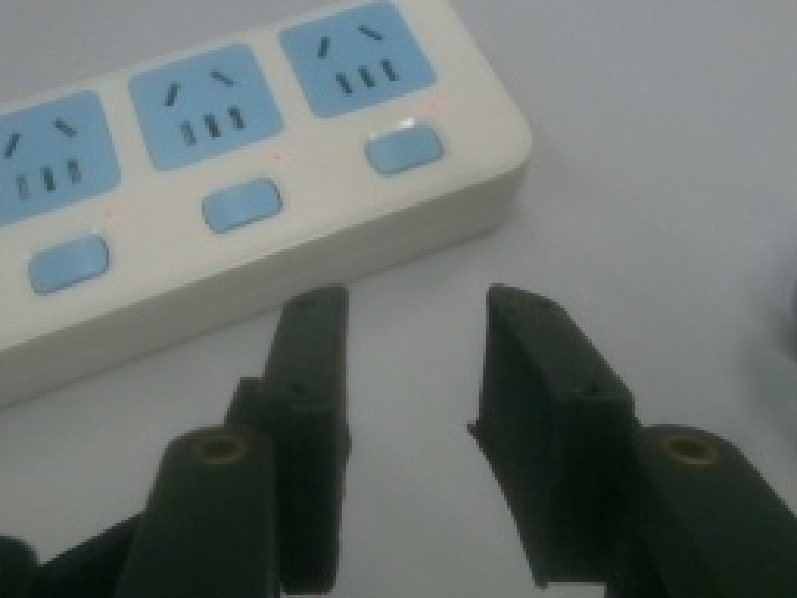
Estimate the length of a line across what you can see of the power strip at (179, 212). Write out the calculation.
Physical size ≈ 7.1 cm
Edge pixels: (132, 70), (217, 324)
Size in the image = √((217 - 132)² + (324 - 70)²) = 268 px
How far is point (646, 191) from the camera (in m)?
0.195
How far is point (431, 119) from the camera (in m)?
0.171
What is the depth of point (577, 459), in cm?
7.5
